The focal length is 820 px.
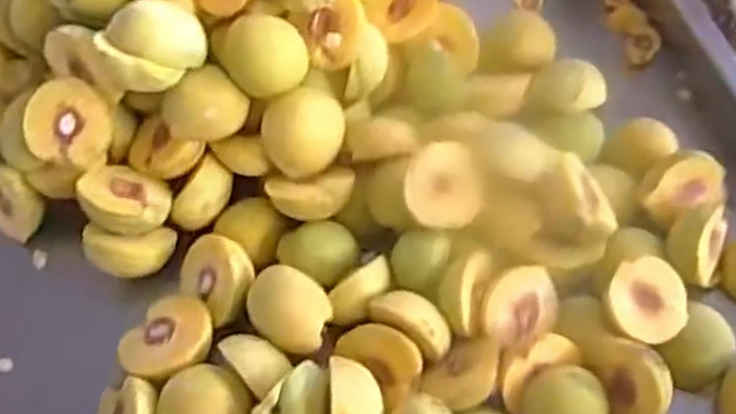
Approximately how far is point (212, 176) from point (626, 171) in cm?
33.7

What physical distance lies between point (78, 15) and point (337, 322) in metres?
0.31

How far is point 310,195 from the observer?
2.120 ft

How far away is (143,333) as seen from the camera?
610 mm

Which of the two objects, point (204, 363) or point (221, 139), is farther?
point (221, 139)

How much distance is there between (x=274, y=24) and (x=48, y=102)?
178 millimetres

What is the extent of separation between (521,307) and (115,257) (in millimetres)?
312

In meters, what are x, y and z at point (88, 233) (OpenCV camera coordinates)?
(-0.210, 0.021, 0.643)

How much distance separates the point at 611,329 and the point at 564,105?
0.21m

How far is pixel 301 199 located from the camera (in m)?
0.65

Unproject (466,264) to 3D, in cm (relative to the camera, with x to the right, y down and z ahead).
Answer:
(7.3, 4.2, 58.9)

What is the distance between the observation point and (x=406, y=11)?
2.335 feet

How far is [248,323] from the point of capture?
0.60 m

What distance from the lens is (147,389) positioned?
0.57 meters

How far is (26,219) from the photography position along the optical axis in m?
0.68

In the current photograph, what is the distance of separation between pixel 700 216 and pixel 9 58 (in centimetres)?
58.2

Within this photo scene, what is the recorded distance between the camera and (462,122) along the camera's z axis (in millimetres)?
684

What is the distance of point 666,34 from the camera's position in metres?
0.76

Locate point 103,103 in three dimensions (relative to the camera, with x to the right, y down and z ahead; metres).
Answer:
(-0.199, -0.078, 0.652)
